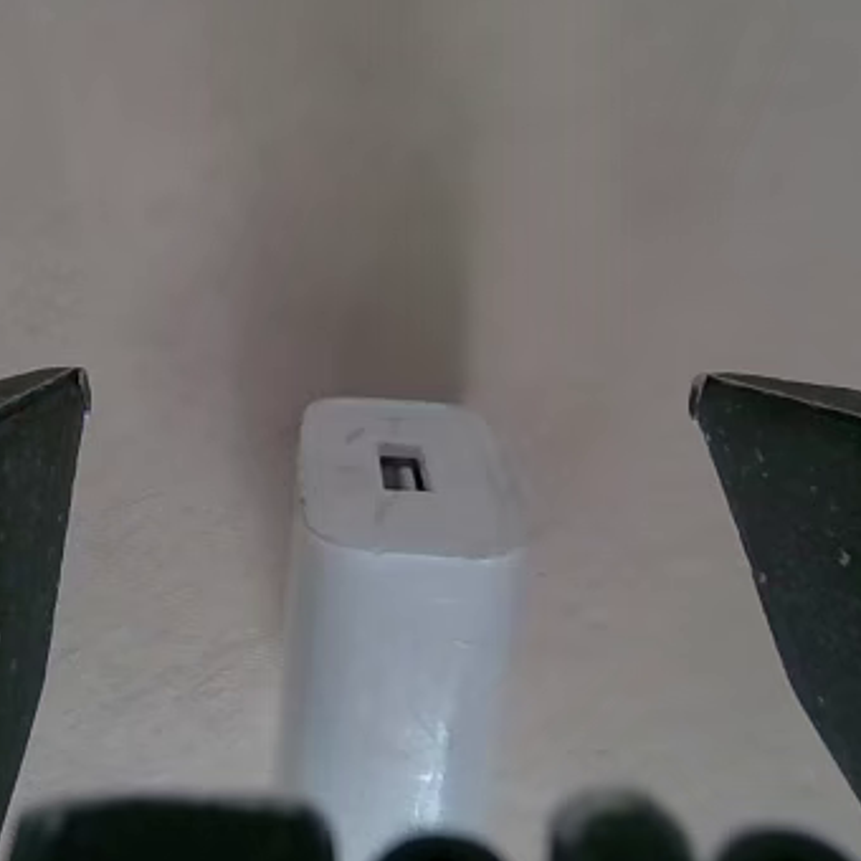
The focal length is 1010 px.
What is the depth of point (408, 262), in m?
0.133
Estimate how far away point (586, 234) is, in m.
0.133
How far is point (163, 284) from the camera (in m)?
0.132
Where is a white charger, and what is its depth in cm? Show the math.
Location: (401, 571)
Edges: (286, 631), (511, 647)
Size in the image = √((511 − 286)² + (647 − 631)²) = 226 px
Actual size ≈ 2.2 cm
Depth = focal length × actual size / size in the image = 1010 × 2.2 / 226 = 9.8 cm
